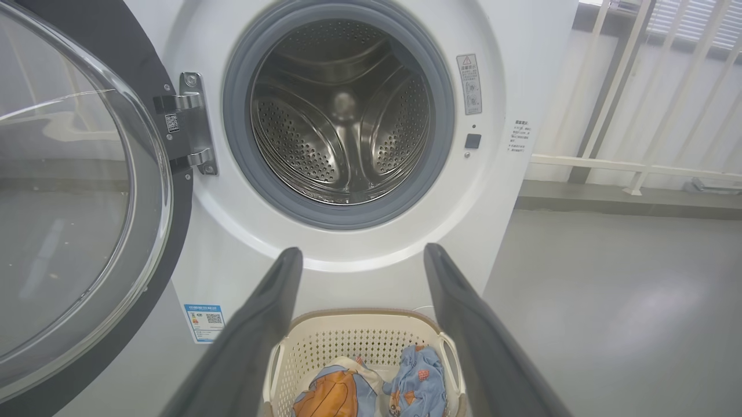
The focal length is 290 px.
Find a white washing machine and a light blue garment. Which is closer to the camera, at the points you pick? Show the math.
White washing machine: pixel (233, 129), depth ≈ 41.0 cm
Light blue garment: pixel (418, 361), depth ≈ 49.3 cm
Comparison: 41.0 < 49.3
Closer: white washing machine
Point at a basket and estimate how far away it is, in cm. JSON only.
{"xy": [367, 333], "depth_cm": 57.5}
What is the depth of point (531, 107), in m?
0.415
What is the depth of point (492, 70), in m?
0.397
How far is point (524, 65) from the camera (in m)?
0.386
